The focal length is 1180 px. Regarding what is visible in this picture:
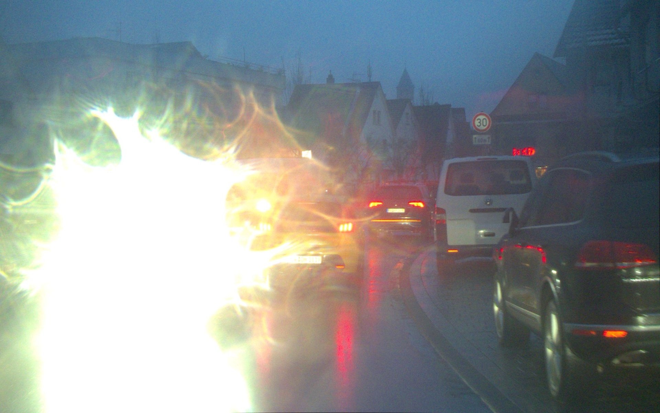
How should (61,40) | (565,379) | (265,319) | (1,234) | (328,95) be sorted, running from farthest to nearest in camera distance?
(61,40) > (328,95) > (1,234) > (265,319) > (565,379)

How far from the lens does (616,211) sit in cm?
741

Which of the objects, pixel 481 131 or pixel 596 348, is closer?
pixel 596 348

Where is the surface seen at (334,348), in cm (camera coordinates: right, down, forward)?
(10, 215, 1746)

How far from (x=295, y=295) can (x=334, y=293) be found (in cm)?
58

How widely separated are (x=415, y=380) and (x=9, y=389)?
3186 millimetres

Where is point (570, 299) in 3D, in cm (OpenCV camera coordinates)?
(153, 61, 744)

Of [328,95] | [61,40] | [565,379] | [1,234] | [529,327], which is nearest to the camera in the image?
[565,379]

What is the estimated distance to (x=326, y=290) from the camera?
17.5 metres

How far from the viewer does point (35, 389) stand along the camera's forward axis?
897cm

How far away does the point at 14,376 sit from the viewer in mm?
9594

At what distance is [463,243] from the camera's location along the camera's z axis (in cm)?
1935

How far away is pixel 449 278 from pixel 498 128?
16.7m

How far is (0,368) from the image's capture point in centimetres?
975

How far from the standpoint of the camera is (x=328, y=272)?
17.5m

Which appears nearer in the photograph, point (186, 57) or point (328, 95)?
point (328, 95)

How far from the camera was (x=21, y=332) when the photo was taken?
12770 millimetres

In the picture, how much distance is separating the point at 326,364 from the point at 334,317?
2.30 feet

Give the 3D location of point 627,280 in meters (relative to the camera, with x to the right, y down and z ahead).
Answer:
(1.85, 0.48, 7.24)

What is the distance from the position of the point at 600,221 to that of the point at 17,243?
1233 inches

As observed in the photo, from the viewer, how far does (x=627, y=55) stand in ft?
151

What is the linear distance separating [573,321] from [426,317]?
571 cm

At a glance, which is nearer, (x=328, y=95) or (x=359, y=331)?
(x=359, y=331)
